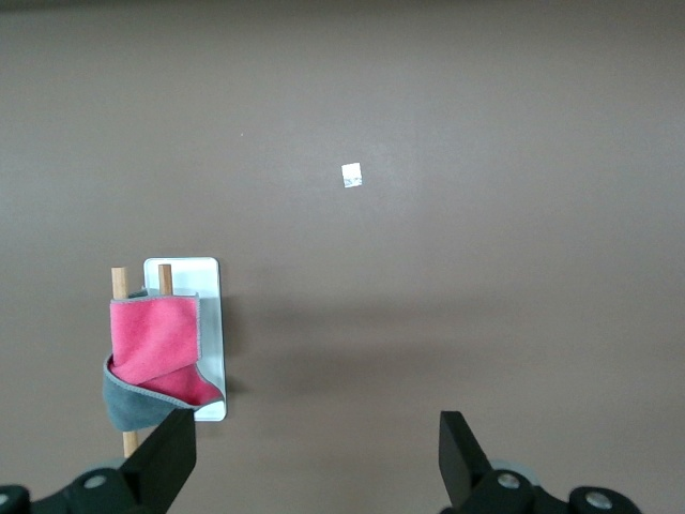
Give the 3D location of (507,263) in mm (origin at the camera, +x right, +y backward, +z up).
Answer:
(223, -569, -3)

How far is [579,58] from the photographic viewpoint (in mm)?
542

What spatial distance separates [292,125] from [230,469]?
507 mm

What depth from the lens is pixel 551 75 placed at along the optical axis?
545mm

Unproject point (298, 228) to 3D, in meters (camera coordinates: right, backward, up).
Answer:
(-0.066, -0.578, 0.046)

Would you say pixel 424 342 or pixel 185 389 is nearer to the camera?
pixel 185 389

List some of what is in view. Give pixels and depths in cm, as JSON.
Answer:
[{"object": "small white tag", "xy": [352, 177], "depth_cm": 56.9}, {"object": "cloth", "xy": [155, 343], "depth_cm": 47.2}]

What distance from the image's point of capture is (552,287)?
22.39 inches

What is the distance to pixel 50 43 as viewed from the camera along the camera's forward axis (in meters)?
0.571

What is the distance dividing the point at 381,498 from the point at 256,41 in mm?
672

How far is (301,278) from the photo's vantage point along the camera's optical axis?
1.914ft

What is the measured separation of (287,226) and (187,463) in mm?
450

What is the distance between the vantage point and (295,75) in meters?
0.560

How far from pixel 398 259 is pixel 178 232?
0.313m

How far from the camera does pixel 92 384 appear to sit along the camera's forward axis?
611mm

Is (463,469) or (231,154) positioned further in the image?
(231,154)

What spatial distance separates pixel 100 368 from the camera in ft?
1.995

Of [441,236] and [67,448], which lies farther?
[67,448]
